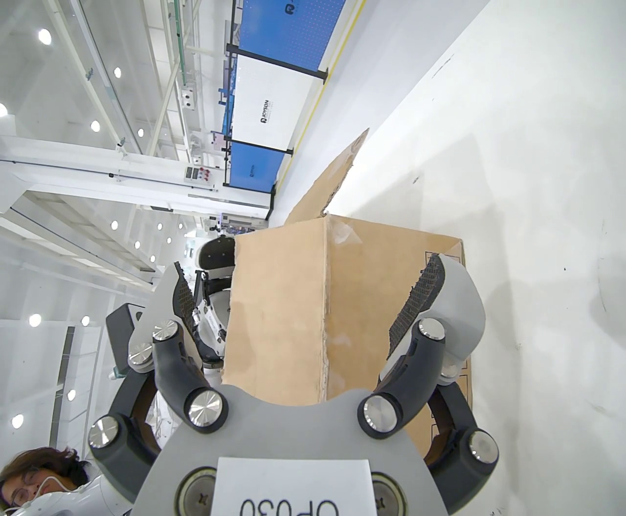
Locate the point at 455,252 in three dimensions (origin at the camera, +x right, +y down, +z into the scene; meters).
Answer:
(0.161, 0.003, 0.237)

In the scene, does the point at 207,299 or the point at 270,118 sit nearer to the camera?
the point at 207,299

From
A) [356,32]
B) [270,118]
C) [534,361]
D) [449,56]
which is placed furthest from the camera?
[270,118]

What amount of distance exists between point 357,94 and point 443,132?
200.9cm

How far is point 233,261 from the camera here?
0.286 metres

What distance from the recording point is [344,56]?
7.309ft

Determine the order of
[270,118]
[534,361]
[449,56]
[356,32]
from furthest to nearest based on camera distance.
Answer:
1. [270,118]
2. [356,32]
3. [449,56]
4. [534,361]

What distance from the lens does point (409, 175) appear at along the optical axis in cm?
33.0

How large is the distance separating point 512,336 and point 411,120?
302 millimetres

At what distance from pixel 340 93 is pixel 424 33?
1.195 meters

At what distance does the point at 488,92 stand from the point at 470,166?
0.077 metres

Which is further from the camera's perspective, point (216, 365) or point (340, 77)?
point (340, 77)

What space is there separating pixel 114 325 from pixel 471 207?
385 millimetres

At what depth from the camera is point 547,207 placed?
0.555 ft

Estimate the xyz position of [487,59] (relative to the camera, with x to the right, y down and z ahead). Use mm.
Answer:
(198, -200, 221)

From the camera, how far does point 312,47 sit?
2426mm

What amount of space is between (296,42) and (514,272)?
10.258 feet

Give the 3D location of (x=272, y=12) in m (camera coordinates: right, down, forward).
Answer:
(-0.264, -2.291, 2.128)

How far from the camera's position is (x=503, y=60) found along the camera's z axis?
0.673ft

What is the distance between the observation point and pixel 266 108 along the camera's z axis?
3.228 meters

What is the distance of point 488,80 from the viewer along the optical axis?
0.726 ft

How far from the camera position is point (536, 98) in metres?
0.177
